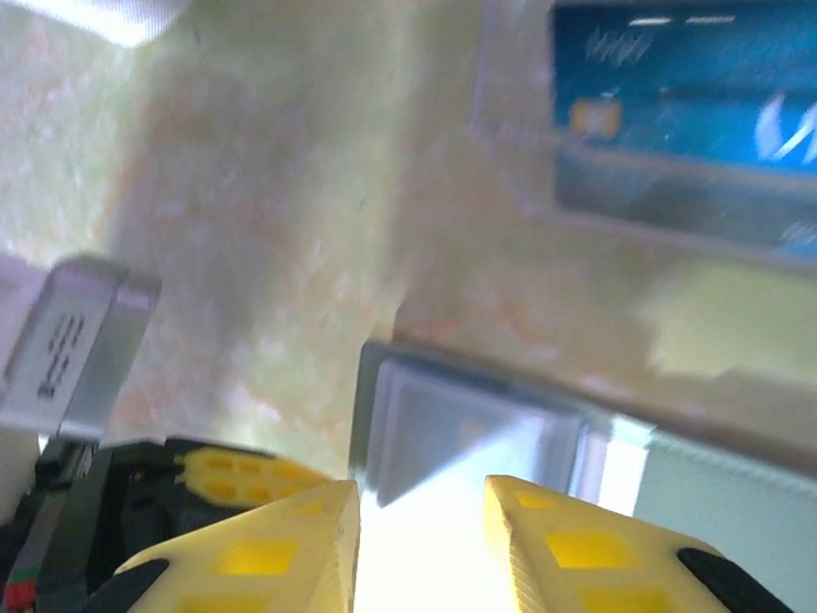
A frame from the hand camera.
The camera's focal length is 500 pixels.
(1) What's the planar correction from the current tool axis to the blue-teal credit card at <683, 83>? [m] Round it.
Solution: right: 0.05 / up: 0.07
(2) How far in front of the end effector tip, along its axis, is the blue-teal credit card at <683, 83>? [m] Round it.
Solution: 0.04
